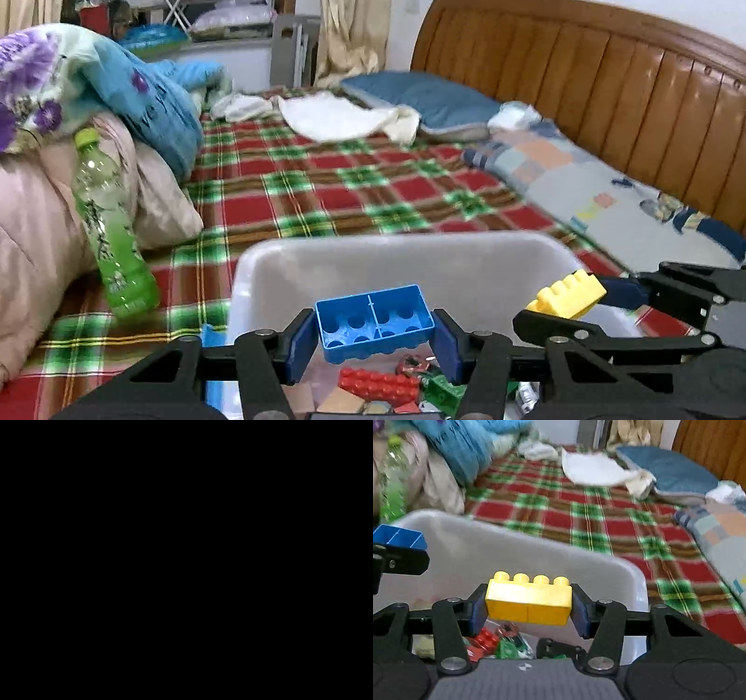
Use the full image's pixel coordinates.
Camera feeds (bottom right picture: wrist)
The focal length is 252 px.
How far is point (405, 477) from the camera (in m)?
0.451
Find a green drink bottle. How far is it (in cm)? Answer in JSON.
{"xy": [392, 483], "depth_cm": 42.5}
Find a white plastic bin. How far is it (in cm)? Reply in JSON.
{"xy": [498, 547], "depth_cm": 27.1}
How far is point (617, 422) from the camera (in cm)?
171.2
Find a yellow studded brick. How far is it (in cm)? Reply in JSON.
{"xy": [528, 601], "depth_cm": 12.1}
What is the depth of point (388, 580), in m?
0.247
